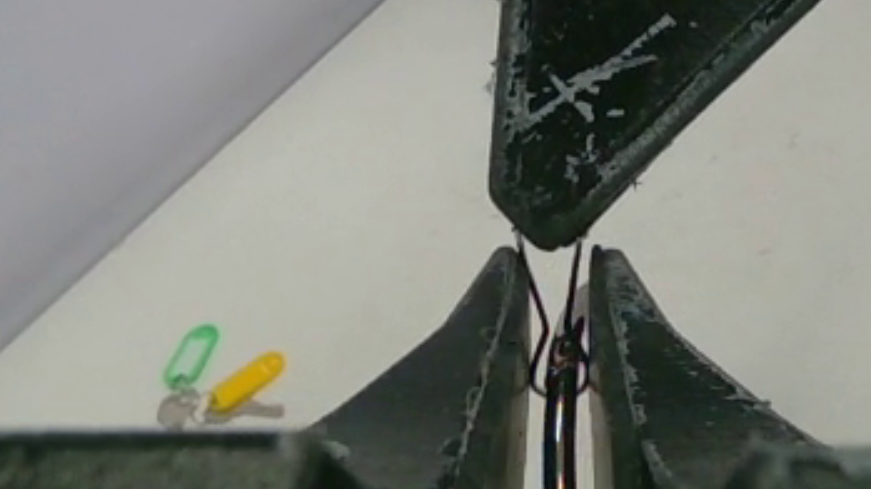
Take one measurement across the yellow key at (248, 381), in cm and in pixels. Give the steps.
Physical size ≈ 5.0 cm
Endpoints: (208, 408), (283, 358)
Size in pixels = √((283 − 208)² + (408 − 358)²) = 90 px
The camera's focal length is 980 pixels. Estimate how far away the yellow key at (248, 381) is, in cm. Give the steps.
Distance = focal length × physical size / size in pixels = 980 × 5.0 / 90 = 54.4 cm
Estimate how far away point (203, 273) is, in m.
0.67
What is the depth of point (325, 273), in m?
0.63
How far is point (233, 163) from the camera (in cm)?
76.7
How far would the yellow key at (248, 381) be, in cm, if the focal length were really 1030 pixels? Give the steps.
Distance = focal length × physical size / size in pixels = 1030 × 5.0 / 90 = 57.2 cm
